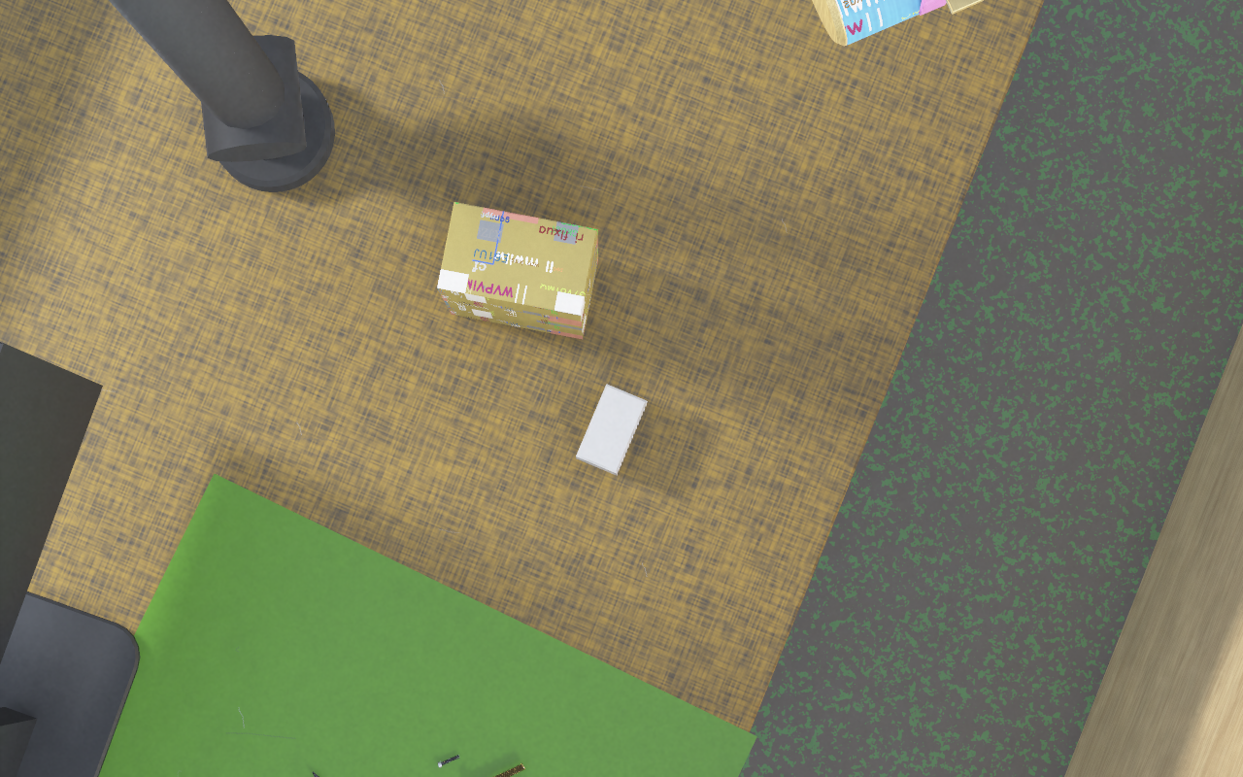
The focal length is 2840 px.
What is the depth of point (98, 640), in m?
2.041
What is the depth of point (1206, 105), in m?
2.786
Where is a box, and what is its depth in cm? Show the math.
Position in the image: (519, 270)
Opposite edges: (444, 256), (592, 284)
Size in pixels = sqrt((592 - 444)^2 + (284 - 256)^2) = 151 px
True size: about 10.1 cm
Distance from the camera = focal length * true size / size in pixels = 2840 * 10.1 / 151 = 190.0 cm
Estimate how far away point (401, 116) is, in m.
2.082
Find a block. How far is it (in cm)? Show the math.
Position in the image: (611, 429)
Opposite edges: (595, 466), (627, 392)
Size in pixels = sqrt((627 - 595)^2 + (466 - 392)^2) = 81 px
True size: about 5.8 cm
Distance from the camera = focal length * true size / size in pixels = 2840 * 5.8 / 81 = 203.4 cm
